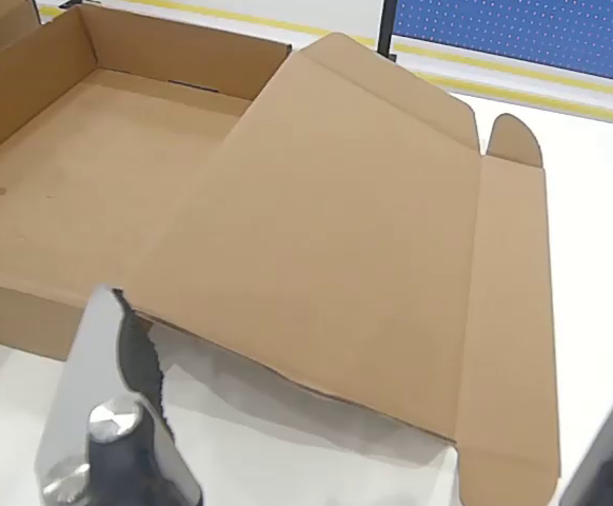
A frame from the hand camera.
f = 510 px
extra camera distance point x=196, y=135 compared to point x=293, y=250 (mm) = 156
